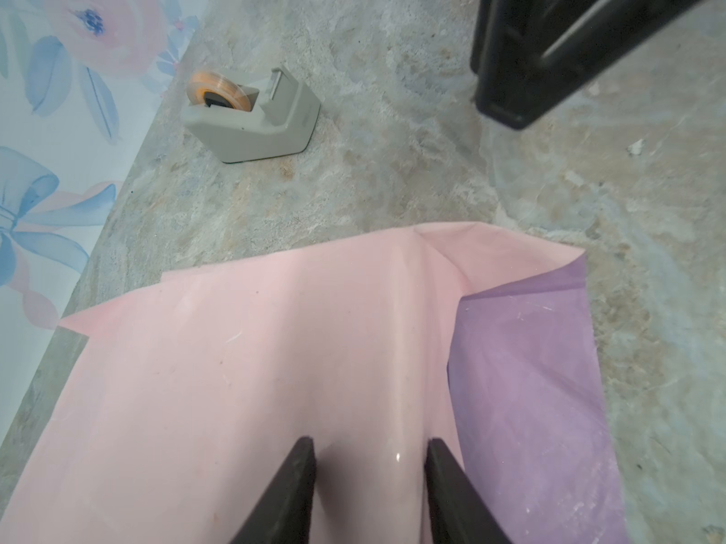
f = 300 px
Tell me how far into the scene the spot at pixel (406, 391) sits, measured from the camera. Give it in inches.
3.3 inches.
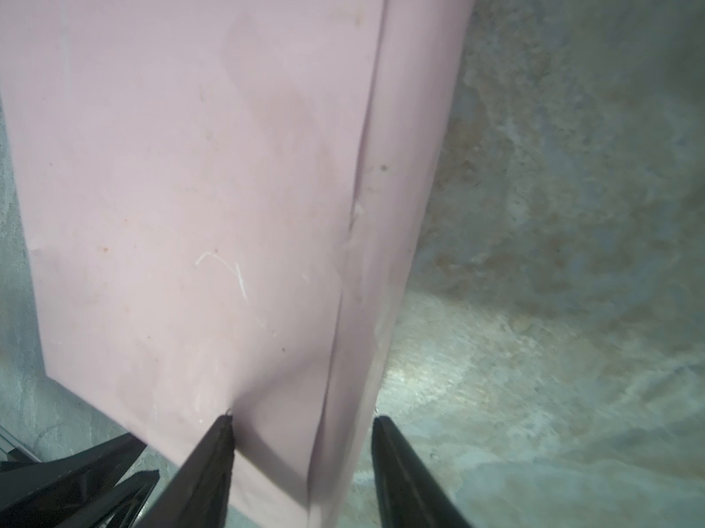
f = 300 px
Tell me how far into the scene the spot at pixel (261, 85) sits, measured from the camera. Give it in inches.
2.5 inches.
